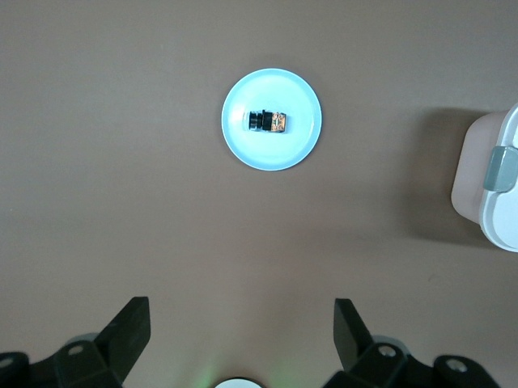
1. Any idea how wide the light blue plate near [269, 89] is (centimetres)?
Looks like 18.5 centimetres.
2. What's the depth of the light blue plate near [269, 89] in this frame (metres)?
Roughly 0.580 metres from the viewpoint.
